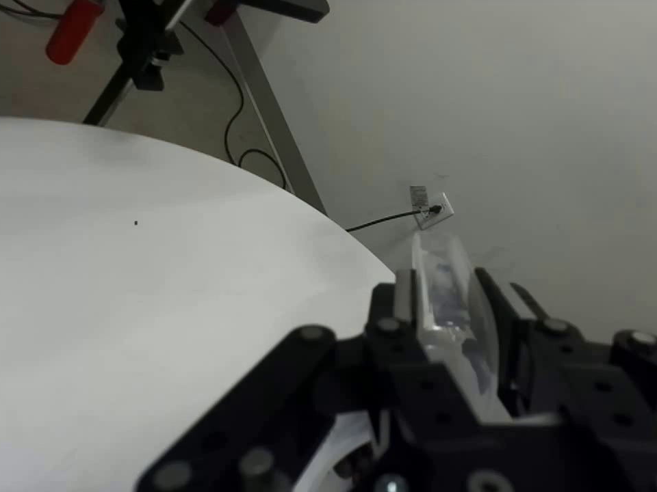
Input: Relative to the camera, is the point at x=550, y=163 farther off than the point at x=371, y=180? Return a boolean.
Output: False
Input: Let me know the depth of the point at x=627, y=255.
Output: Close to 1356 mm.
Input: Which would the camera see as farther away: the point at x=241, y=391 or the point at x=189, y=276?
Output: I think the point at x=189, y=276.
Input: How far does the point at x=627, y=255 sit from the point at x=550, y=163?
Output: They're about 332 mm apart.
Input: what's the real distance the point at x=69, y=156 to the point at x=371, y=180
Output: Straight line: 1388 mm.
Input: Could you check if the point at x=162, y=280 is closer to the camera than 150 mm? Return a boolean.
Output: False
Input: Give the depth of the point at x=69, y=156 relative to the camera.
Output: I'd estimate 355 mm.
